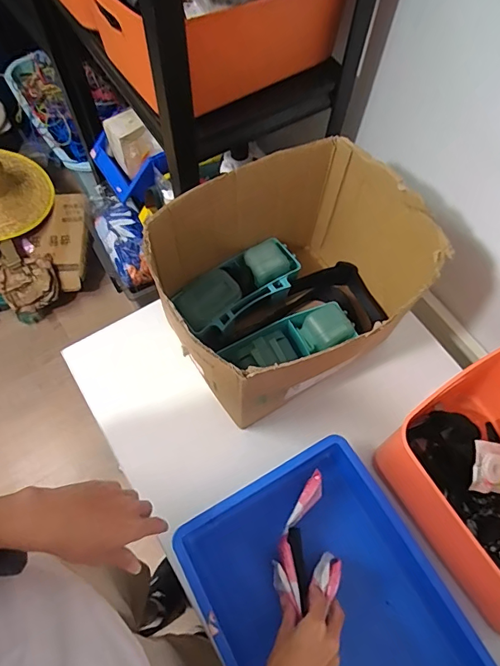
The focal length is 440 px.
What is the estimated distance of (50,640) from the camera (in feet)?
1.302

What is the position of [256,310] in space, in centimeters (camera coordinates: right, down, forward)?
(1.3, -4.2, 81.0)

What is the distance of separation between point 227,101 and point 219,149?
7.3cm

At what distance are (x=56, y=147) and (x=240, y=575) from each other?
1379 mm

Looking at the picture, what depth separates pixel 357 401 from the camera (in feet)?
2.582

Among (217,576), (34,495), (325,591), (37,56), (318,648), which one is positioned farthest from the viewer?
(37,56)

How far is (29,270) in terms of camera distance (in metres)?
1.503

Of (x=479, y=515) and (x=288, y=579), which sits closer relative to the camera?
(x=288, y=579)

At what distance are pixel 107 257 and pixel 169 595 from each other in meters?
0.992

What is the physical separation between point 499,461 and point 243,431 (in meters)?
0.393

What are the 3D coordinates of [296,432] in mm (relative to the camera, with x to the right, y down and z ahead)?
(79, 169, 752)

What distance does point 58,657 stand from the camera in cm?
38.9

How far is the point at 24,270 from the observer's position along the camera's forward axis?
4.927ft

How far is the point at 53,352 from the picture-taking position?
157.1 cm

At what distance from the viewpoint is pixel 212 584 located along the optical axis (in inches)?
24.84

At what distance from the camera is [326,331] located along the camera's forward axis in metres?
0.723

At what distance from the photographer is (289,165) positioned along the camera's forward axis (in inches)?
25.40

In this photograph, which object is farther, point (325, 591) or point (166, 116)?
point (166, 116)

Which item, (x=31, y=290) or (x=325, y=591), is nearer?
(x=325, y=591)

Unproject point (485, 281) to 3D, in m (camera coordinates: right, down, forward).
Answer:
(0.439, -0.095, 0.820)

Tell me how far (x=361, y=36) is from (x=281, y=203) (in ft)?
0.904

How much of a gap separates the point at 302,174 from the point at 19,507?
55.9 cm

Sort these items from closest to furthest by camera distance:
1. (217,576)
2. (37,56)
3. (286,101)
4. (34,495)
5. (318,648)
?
(34,495) → (318,648) → (217,576) → (286,101) → (37,56)
